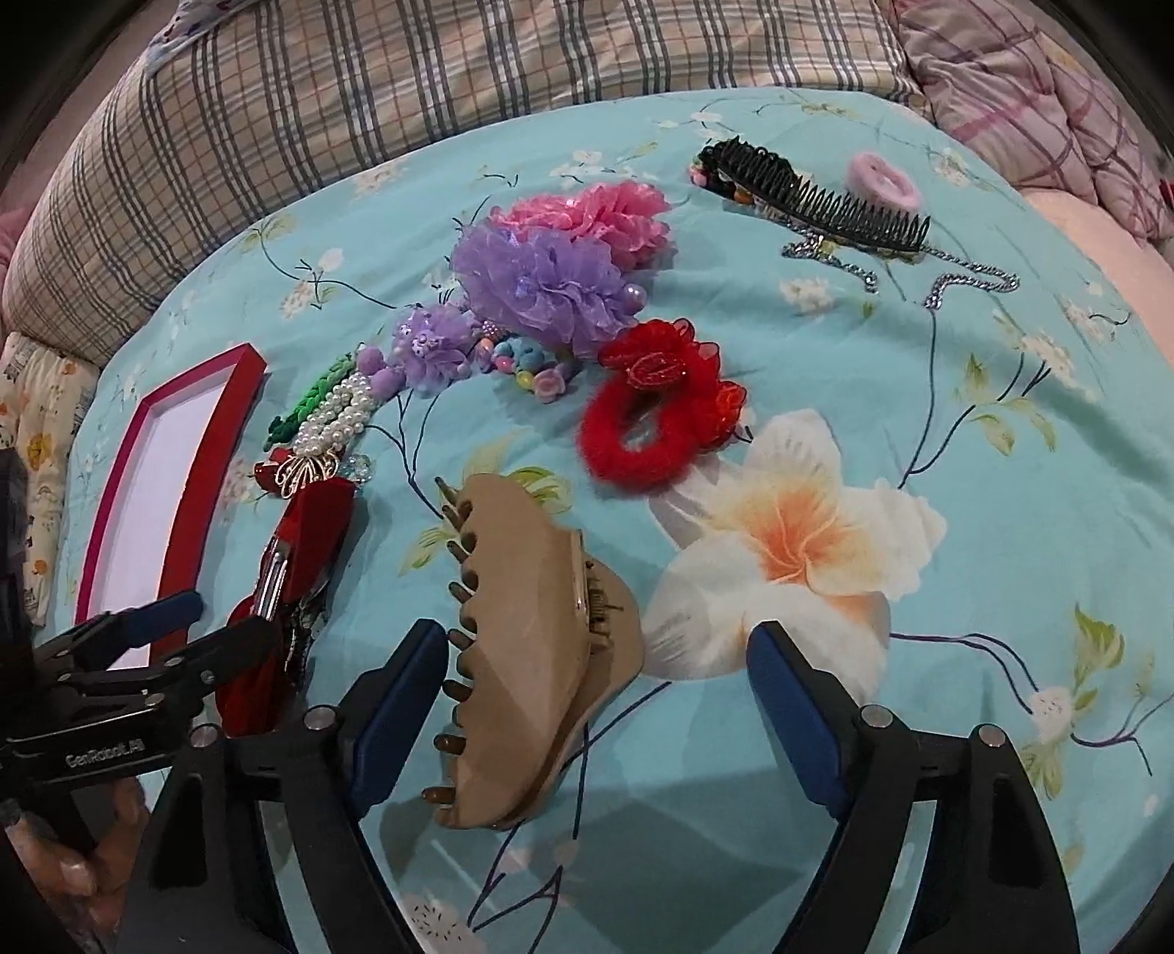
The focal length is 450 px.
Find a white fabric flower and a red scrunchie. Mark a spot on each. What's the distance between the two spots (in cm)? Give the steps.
White fabric flower: pixel (772, 534), depth ≈ 13.3 cm
Red scrunchie: pixel (658, 359), depth ≈ 13.9 cm
Gap in the image plane ≈ 6.5 cm
Depth gap = 13.9 - 13.3 = 0.6 cm
Distance = √(gap in the image plane² + depth gap²) = √(6.5² + 0.6²) = 6.5 cm
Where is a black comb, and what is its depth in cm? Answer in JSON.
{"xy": [731, 164], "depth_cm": 20.1}
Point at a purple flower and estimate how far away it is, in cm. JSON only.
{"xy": [552, 289], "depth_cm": 12.8}
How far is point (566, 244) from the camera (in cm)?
12.9
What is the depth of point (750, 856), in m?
0.082
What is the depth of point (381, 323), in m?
0.259
